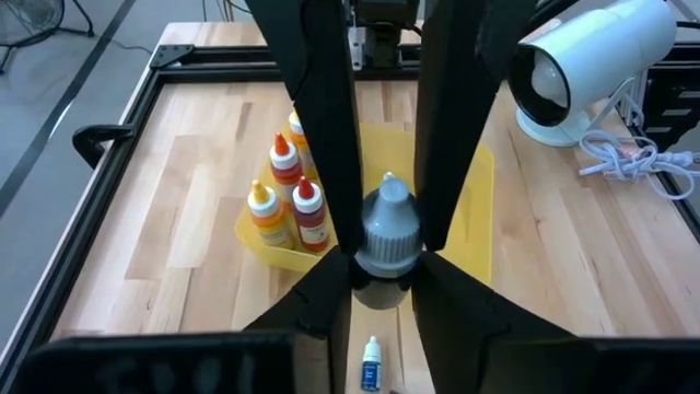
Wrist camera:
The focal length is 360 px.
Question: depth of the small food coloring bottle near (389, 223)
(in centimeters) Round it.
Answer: 8 cm

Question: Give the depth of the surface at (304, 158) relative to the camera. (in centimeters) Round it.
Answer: 42 cm

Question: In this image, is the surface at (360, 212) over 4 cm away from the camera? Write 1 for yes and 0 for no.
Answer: 1

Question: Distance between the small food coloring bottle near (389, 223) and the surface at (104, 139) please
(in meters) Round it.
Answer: 0.54 m

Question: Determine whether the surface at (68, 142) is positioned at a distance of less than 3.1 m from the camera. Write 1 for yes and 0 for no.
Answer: 1

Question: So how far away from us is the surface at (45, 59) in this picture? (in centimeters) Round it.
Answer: 201 cm

